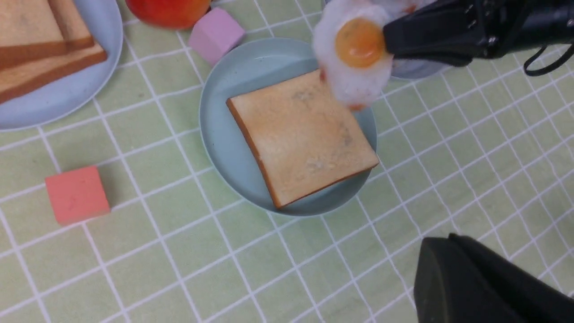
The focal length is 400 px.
The real-world distance between the spot at pixel x=141, y=200 and the spot at pixel x=163, y=195 is approximately 0.018 meters.
The camera depth at the spot at pixel x=133, y=135 is 0.359 meters.
The range from the camera to the spot at pixel x=11, y=155 is 0.322 meters.
In this image, the depth of the spot at pixel x=520, y=93 is roughly 0.560 meters.
As far as I can tell, the spot at pixel x=314, y=106 is 0.398 meters from the camera.
